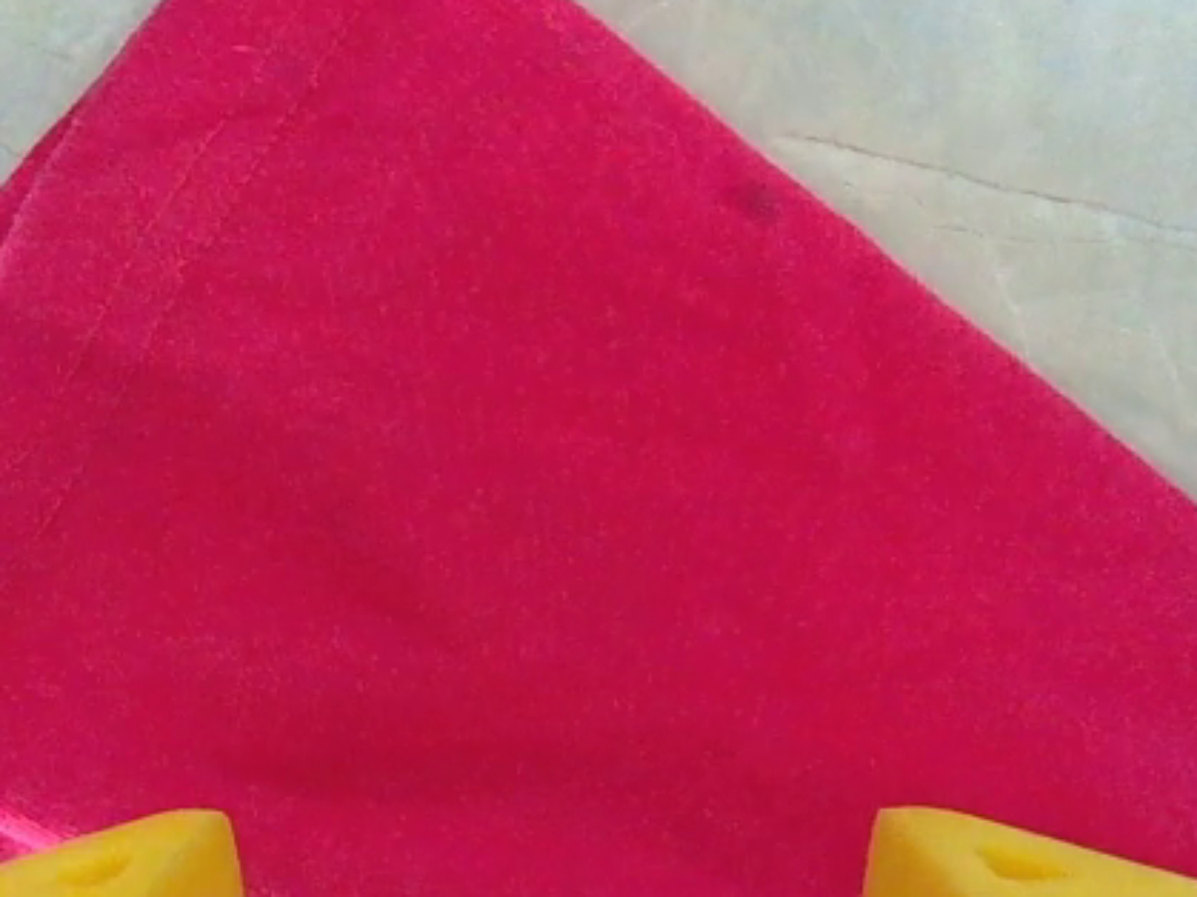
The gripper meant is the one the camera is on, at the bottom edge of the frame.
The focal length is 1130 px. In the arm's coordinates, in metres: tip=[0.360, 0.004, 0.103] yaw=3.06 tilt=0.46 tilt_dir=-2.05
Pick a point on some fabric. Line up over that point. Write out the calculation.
Fabric: at (404, 458)
Going straight down, the gripper lands at: (456, 676)
Gap right in the picture ≈ -0.007 m
Gap up in the picture ≈ 0.032 m
Picture right, in the arm's axes = (cos(yaw), sin(yaw)) = (cos(3.06), sin(3.06)) = (-0.997, 0.082)
Picture up, in the arm's axes = (-sin(yaw), cos(yaw)) = (-0.082, -0.997)
Move = gap right · picture right + gap up · picture up = -0.007 · (-0.997, 0.082) + 0.032 · (-0.082, -0.997) = (0.004, -0.032) m
New position = tip + move = (0.360, 0.004) + (0.004, -0.032) = (0.364, -0.028) m
Length of the move = √(0.004² + (-0.032)²) = 0.032 m
Lined up already (within 0.02 m)? 0.032 ≥ 0.02, so no
